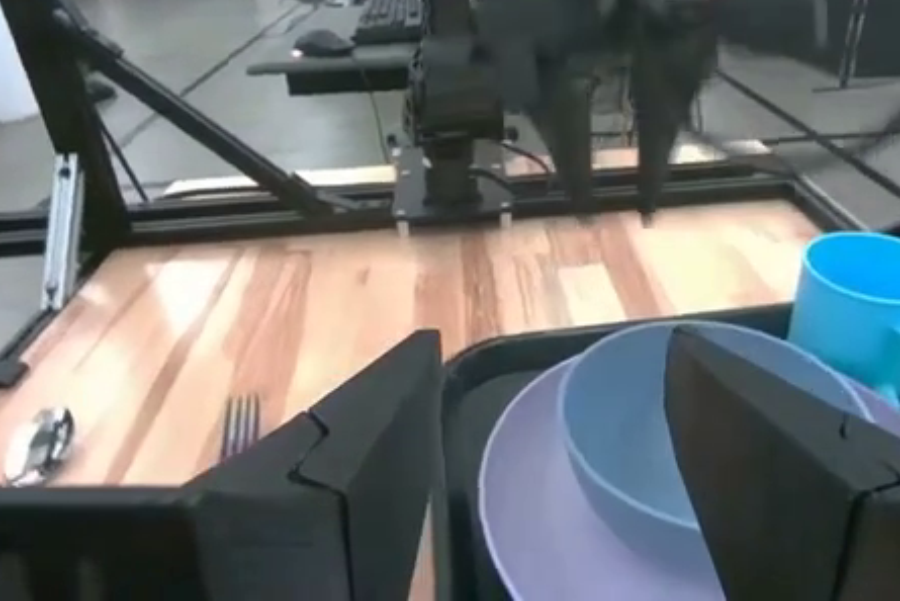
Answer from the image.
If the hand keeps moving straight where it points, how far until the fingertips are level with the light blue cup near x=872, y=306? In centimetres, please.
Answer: 25.1 centimetres
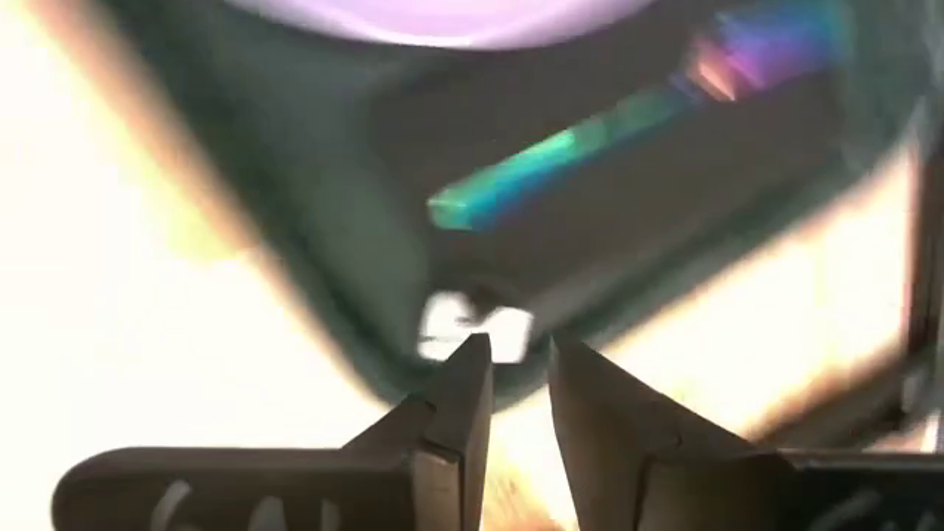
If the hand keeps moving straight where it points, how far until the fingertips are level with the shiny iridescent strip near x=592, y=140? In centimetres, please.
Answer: 13.9 centimetres
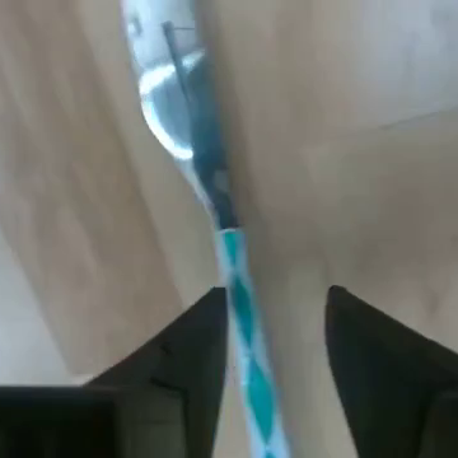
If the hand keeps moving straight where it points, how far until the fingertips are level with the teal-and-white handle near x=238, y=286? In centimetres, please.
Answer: 1.0 centimetres
